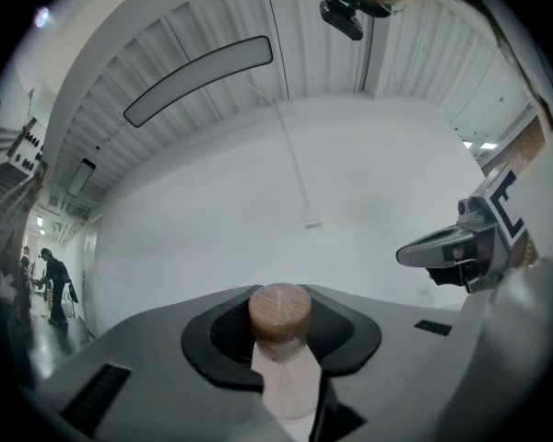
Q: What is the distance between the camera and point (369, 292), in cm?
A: approximately 56.9 cm
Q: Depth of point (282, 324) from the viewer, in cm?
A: approximately 7.2 cm
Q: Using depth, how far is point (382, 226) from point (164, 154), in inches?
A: approximately 84.5 in
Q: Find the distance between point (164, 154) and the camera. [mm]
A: approximately 1273 mm
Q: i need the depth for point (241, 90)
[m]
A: approximately 0.957 m
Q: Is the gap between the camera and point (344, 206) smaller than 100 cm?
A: yes
